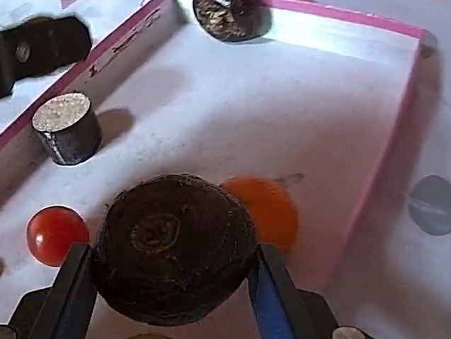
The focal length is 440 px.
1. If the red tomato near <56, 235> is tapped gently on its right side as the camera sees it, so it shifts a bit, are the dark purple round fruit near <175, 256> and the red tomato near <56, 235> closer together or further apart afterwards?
Further apart.
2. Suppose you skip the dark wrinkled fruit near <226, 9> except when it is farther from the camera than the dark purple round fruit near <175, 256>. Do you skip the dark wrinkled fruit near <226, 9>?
No.
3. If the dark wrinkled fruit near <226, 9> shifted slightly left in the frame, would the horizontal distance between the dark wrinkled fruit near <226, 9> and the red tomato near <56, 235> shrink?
Yes.
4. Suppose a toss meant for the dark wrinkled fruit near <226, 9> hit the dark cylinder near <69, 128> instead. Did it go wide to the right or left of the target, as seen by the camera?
Left.
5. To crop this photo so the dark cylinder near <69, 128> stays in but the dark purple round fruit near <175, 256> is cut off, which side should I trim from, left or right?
Right.
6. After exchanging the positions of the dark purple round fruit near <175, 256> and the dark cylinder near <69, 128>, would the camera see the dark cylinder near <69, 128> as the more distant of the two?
No.
